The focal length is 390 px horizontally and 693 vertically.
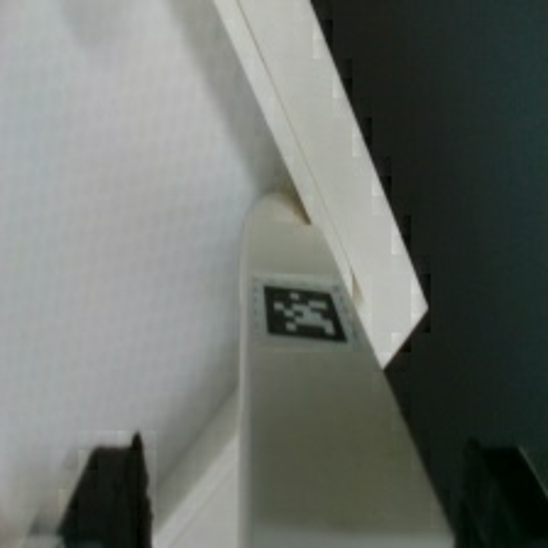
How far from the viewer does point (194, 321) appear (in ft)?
0.610

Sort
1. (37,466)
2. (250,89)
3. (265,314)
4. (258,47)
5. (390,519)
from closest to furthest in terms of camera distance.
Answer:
(390,519) < (265,314) < (258,47) < (250,89) < (37,466)

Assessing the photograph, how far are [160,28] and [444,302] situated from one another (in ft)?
0.502

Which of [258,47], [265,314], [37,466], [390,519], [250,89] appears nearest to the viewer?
[390,519]

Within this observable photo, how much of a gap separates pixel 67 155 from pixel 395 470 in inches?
6.21

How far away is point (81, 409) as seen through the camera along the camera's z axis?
0.189 metres

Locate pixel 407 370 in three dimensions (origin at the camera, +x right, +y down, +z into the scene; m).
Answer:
(0.067, 0.030, 0.202)

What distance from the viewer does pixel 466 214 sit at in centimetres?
19.0

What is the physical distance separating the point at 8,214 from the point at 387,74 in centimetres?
17.2

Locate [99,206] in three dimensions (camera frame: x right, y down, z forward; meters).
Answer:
(-0.080, -0.016, 0.173)

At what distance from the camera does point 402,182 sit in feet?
0.605

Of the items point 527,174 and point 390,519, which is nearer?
point 390,519

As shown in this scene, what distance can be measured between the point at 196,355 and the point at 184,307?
0.050 ft

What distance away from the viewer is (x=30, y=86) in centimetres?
16.2

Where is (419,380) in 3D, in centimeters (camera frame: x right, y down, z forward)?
(7.4, 3.3, 20.3)

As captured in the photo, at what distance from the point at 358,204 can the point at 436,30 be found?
6.3 centimetres

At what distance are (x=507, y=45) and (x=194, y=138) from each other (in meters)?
0.145

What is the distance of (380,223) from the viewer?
0.517 ft

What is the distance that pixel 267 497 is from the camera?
0.061 m

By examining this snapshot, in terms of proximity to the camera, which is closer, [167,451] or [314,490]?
[314,490]

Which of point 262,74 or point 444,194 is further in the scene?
point 444,194

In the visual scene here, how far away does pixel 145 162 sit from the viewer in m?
0.172

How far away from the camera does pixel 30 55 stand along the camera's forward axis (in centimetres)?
16.0
